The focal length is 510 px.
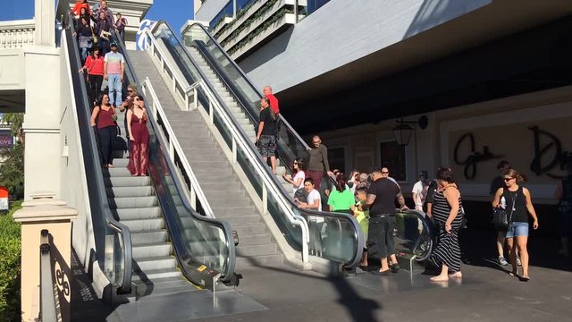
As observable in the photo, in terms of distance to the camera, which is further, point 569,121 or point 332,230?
point 569,121

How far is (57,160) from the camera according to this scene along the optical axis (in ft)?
47.7

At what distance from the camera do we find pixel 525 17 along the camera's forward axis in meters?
9.54

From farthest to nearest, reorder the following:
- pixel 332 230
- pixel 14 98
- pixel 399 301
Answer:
pixel 14 98, pixel 332 230, pixel 399 301

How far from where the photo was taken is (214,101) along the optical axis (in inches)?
496

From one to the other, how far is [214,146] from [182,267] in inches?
207

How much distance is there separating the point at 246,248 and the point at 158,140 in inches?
99.3

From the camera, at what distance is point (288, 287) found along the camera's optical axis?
7270 millimetres

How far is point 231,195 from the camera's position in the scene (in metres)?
10.7

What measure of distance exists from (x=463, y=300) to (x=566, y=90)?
24.1ft

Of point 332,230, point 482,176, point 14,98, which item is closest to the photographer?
point 332,230

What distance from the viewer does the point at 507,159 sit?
1323 cm

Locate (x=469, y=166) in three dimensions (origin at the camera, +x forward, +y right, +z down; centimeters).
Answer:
(1432, 513, 16)

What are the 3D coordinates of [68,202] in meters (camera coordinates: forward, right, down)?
(11.32, -4.80, 0.92)

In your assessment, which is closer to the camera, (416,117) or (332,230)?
(332,230)

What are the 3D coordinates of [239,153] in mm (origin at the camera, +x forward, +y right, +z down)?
(11359, -1020, -168)

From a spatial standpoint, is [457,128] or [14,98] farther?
[14,98]

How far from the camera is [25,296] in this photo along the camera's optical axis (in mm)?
5105

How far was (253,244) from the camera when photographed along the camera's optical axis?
9.35 meters

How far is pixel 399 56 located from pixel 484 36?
7.85 feet

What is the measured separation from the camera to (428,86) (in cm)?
1238

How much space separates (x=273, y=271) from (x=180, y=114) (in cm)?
670

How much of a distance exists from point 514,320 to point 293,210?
419 cm
